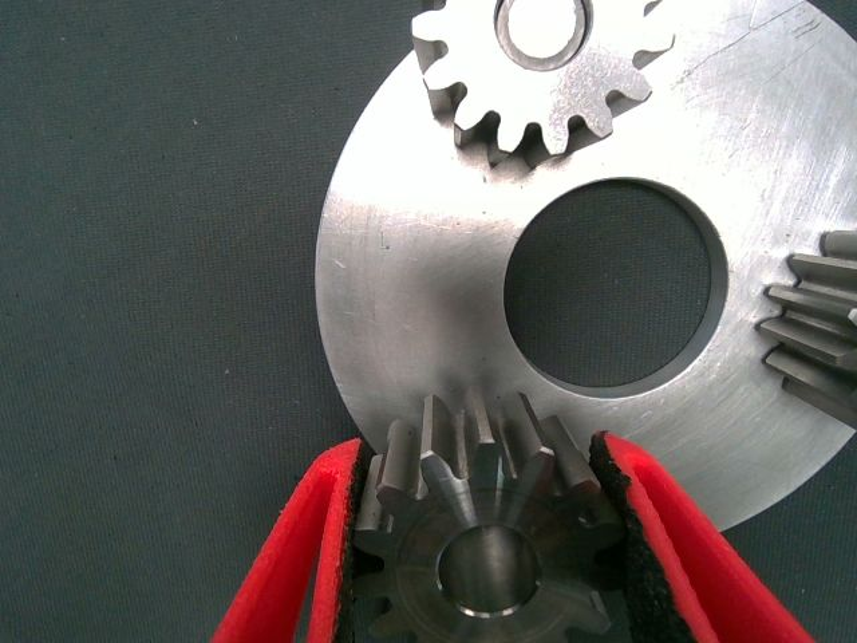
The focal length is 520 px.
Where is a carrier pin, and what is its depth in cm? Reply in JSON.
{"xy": [542, 26], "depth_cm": 8.2}
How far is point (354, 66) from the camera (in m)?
0.113
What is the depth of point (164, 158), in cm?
11.9
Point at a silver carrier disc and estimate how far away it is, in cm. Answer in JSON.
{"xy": [401, 323], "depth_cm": 12.0}
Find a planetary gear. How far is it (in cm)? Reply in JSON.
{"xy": [485, 535], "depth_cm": 7.9}
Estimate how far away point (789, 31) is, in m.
0.104
